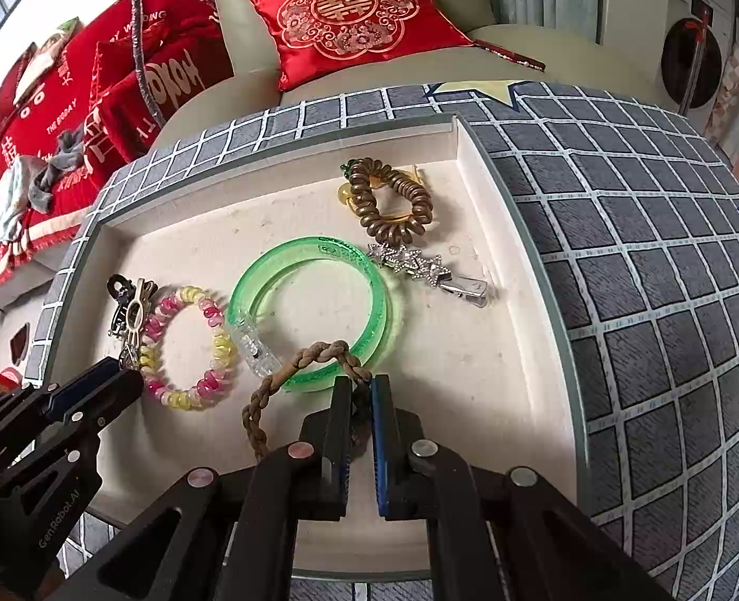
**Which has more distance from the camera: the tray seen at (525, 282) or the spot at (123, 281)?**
spot at (123, 281)

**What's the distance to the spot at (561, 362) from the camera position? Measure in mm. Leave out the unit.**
95

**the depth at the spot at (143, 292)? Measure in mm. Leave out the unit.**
167

